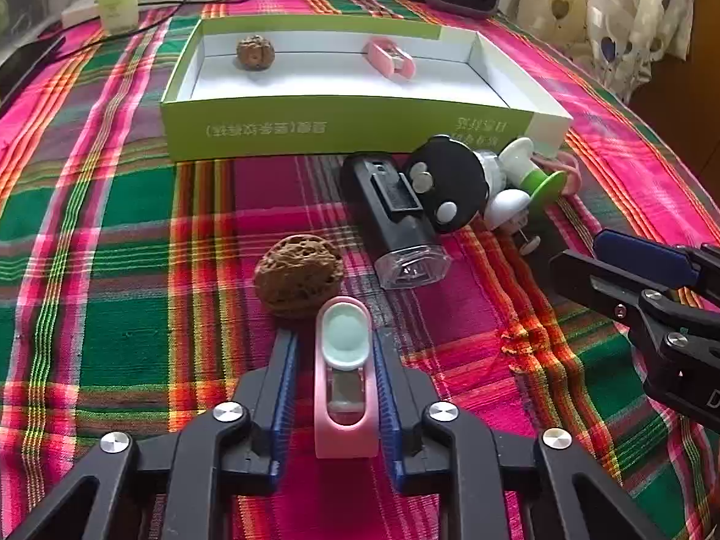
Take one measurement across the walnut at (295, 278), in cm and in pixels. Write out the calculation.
Real size ~ 3.1 cm
Edge pixels: (265, 306), (333, 245)
Apparent size = sqrt((333 - 265)**2 + (306 - 245)**2) = 91 px
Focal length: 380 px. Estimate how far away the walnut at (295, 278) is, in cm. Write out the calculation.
Distance = focal length * real size / apparent size = 380 * 3.1 / 91 = 12.9 cm
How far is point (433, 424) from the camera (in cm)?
7.3
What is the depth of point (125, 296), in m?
0.134
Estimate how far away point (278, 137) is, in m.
0.181
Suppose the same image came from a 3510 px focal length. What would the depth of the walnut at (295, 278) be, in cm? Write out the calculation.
Distance = focal length * real size / apparent size = 3510 * 3.1 / 91 = 119.6 cm
